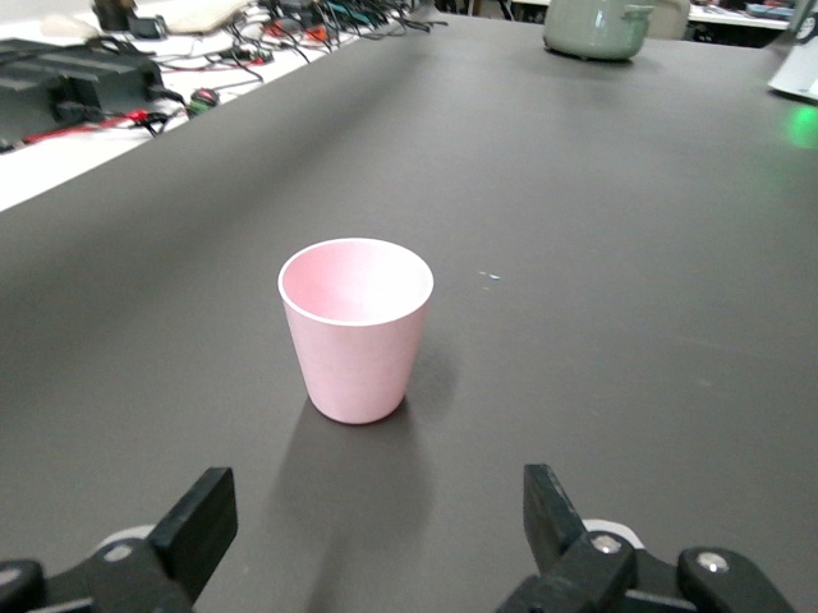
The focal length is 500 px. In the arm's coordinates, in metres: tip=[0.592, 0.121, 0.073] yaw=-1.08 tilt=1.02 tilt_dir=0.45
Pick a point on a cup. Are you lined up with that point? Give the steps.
Cup: pixel (355, 294)
Going straight down, the gripper lands at: (381, 592)
Gap right in the picture ≈ -0.021 m
Gap up in the picture ≈ 0.143 m
Picture right, in the arm's axes = (cos(yaw), sin(yaw)) = (cos(-1.08), sin(-1.08)) = (0.471, -0.882)
Picture up, in the arm's axes = (-sin(yaw), cos(yaw)) = (0.882, 0.471)
Move = gap right * picture right + gap up * picture up = -0.021 * (0.471, -0.882) + 0.143 * (0.882, 0.471) = (0.116, 0.086) m
Goal = tip + move = (0.592, 0.121) + (0.116, 0.086) = (0.708, 0.207) m
Length of the move = sqrt(0.116^2 + 0.086^2) = 0.144 m
Lined up (within 0.02 m)? 0.144 >= 0.02, so no
